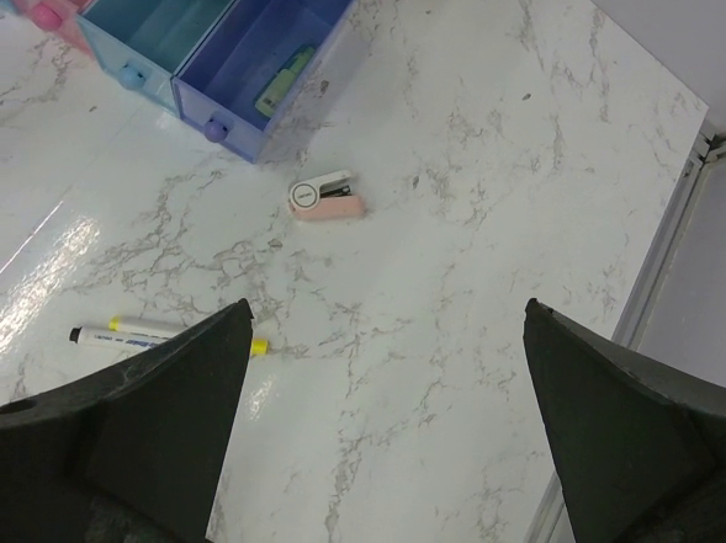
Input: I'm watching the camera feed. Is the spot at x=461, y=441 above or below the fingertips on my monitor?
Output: Below
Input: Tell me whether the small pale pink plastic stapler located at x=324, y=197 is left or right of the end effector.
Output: Left
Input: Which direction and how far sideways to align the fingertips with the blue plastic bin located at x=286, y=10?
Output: Left by 97 mm
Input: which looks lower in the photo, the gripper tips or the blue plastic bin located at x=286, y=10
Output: The gripper tips
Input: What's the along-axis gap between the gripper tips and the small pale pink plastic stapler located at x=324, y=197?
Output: 232 mm
